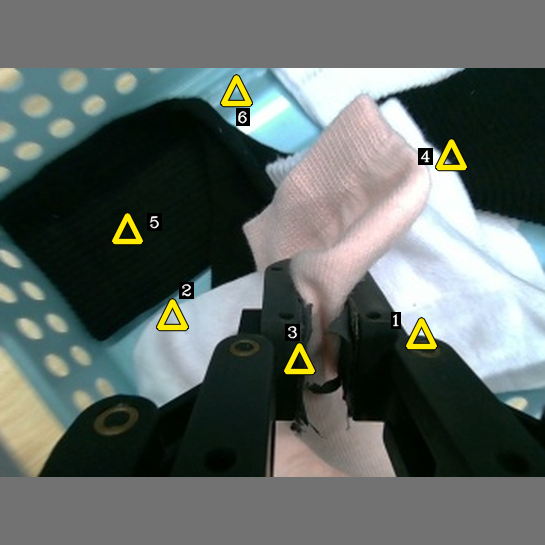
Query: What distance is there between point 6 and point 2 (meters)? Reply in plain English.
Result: Somewhere around 0.102 m.
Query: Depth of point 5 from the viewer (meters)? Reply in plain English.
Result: That's 0.155 m.
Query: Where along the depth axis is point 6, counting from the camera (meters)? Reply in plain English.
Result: 0.166 m or so.
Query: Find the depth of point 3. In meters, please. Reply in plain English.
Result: Depth: 0.081 m.
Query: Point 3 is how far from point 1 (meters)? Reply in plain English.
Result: Straight line: 0.075 m.
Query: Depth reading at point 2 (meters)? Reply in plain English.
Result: 0.153 m from the camera.
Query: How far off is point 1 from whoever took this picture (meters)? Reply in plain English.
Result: I'd estimate 0.137 m.
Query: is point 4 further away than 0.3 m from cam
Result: No
